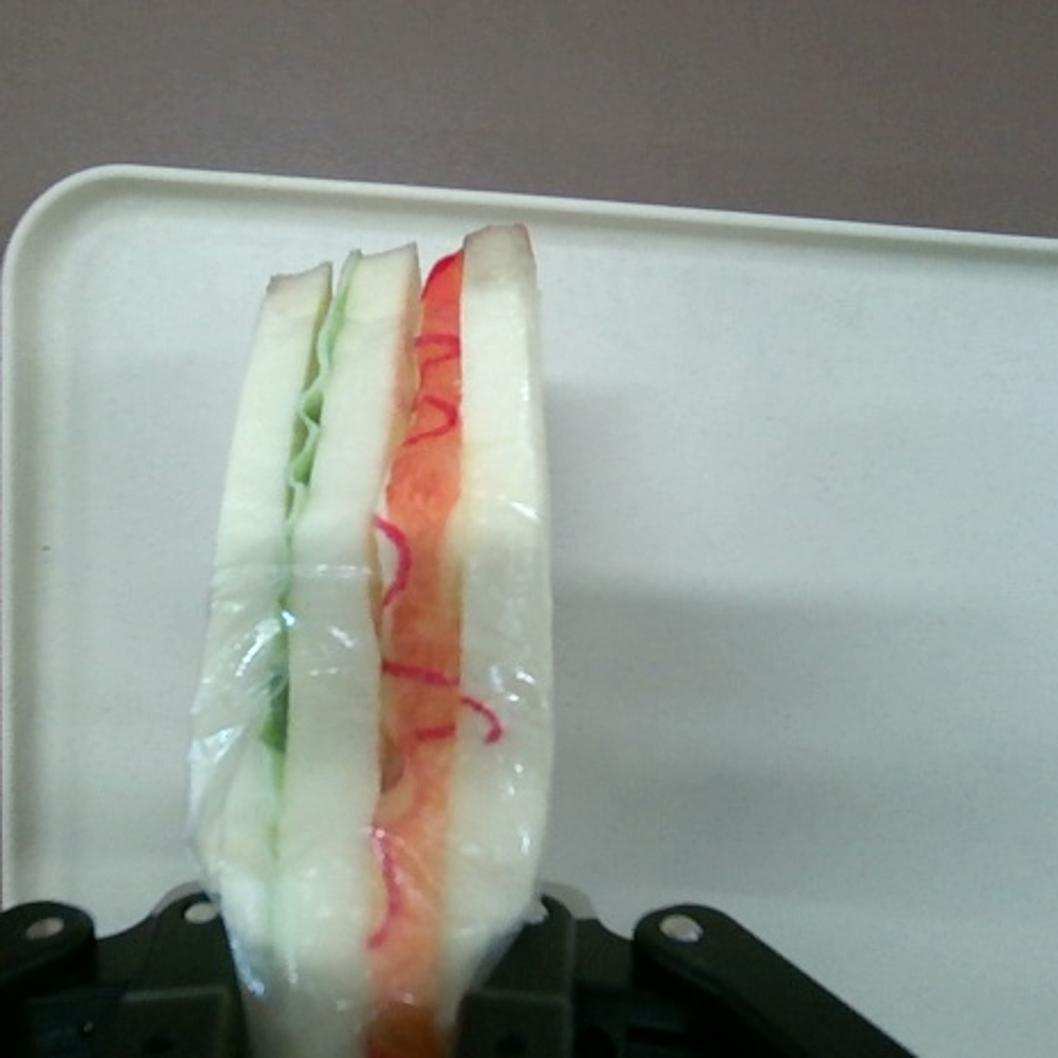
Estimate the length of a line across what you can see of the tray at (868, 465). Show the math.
True size ≈ 19.8 cm
Opposite edges: (575, 886), (632, 208)
Size in pixels = √((632 - 575)² + (886 - 208)²) = 680 px
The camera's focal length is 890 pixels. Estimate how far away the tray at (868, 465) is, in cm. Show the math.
Depth = focal length · true size / size in pixels = 890 · 19.8 / 680 = 25.9 cm
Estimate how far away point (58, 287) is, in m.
0.244
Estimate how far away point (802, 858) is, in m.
0.269
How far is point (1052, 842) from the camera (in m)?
0.267
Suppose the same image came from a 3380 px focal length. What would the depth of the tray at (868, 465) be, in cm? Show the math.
Depth = focal length · true size / size in pixels = 3380 · 19.8 / 680 = 98.4 cm
